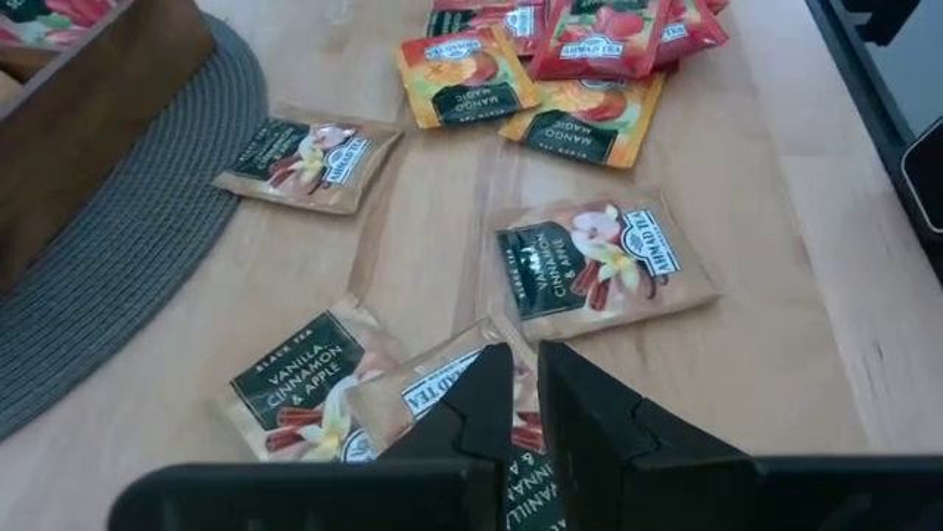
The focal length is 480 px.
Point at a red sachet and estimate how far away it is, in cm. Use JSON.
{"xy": [600, 39], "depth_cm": 24.9}
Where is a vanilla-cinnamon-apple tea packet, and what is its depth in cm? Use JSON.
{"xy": [283, 400], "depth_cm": 16.4}
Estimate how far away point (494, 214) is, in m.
0.208
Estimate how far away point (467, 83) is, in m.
0.252
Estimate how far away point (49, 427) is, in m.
0.171
